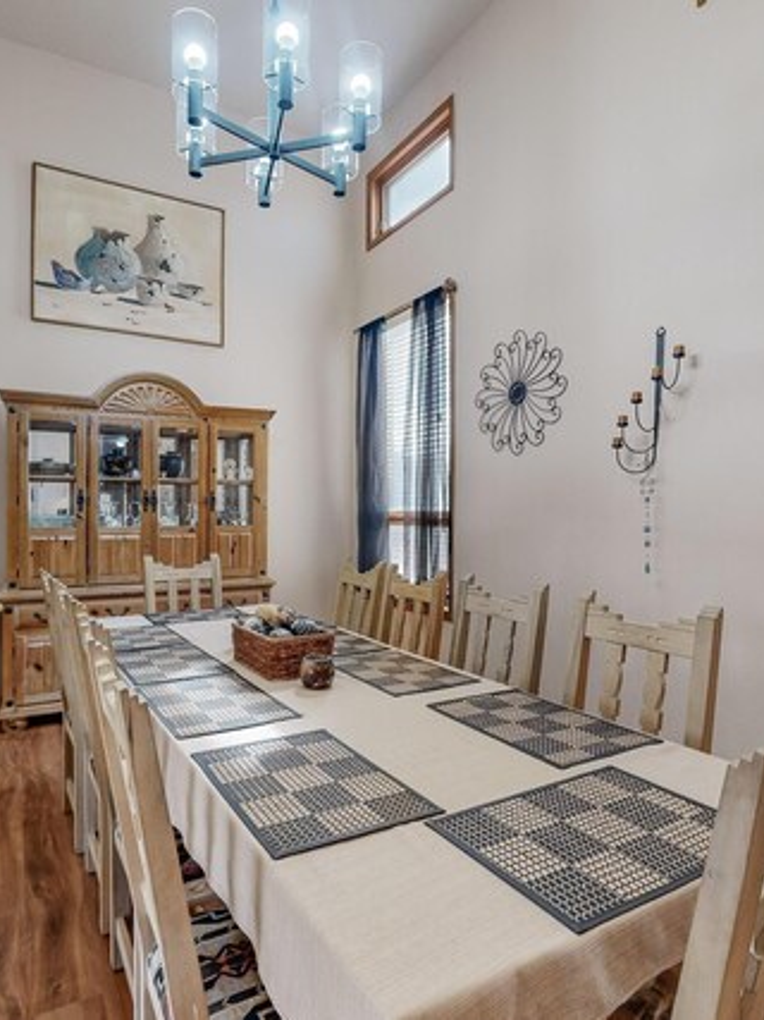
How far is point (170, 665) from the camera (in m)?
2.02
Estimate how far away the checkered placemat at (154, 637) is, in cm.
237.3
